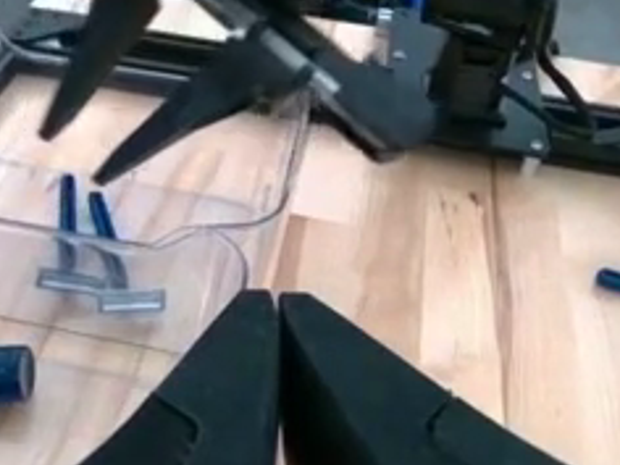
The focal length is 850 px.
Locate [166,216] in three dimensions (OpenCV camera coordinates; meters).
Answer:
(-0.098, -0.011, 0.569)

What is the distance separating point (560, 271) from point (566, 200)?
0.080 metres

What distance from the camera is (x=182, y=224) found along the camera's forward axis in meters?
0.566

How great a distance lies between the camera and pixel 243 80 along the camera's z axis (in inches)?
11.81

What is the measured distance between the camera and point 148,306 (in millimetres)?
494

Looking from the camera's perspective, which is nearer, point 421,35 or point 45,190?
point 45,190

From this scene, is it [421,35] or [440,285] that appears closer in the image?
[440,285]

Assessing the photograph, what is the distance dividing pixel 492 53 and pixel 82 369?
37.4cm

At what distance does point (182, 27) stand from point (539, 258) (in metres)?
0.372

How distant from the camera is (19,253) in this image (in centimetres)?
47.3

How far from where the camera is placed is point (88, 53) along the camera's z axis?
300 millimetres

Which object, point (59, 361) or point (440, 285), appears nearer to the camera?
point (59, 361)

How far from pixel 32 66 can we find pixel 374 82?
0.458m

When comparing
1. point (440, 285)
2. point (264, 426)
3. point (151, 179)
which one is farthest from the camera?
point (151, 179)

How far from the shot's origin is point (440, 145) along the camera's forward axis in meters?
0.670

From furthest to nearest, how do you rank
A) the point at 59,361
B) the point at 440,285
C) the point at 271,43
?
1. the point at 440,285
2. the point at 59,361
3. the point at 271,43

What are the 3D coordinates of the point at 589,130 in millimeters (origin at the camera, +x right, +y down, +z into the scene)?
(211, -80, 679)

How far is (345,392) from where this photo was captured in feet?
0.261

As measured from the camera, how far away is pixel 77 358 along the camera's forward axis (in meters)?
0.466

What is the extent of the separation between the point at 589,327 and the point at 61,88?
0.372 m

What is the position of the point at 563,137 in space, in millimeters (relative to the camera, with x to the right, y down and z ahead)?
(190, -73, 671)

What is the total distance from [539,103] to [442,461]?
2.159 feet

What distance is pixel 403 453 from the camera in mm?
69
